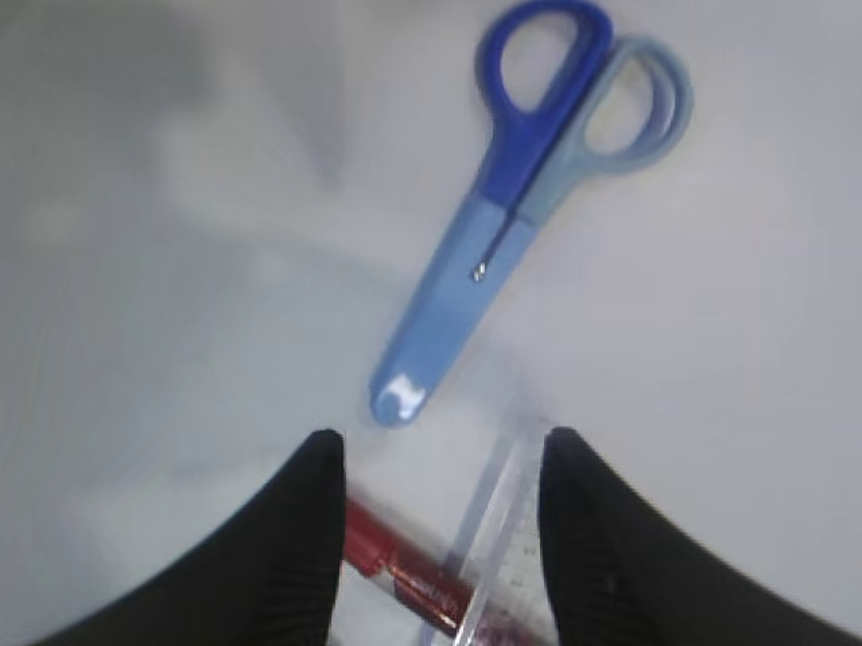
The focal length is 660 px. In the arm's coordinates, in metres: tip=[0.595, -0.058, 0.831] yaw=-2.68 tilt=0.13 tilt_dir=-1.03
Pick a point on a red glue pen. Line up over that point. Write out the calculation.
Red glue pen: at (406, 572)
Spot straight below the gripper: (443, 361)
Gap right in the picture ≈ -0.010 m
Gap up in the picture ≈ -0.059 m
Picture right, in the arm's axes = (cos(yaw), sin(yaw)) = (cos(-2.68), sin(-2.68)) = (-0.895, -0.445)
Picture up, in the arm's axes = (-sin(yaw), cos(yaw)) = (0.445, -0.895)
Move = gap right × picture right + gap up × picture up = -0.010 × (-0.895, -0.445) + (-0.059) × (0.445, -0.895) = (-0.017, 0.057) m
Goal = tip + move = (0.595, -0.058) + (-0.017, 0.057) = (0.578, -0.001) m
Length of the move = √((-0.017)² + 0.057²) = 0.059 m
Already lined up (within 0.02 m)? 0.059 ≥ 0.02, so no
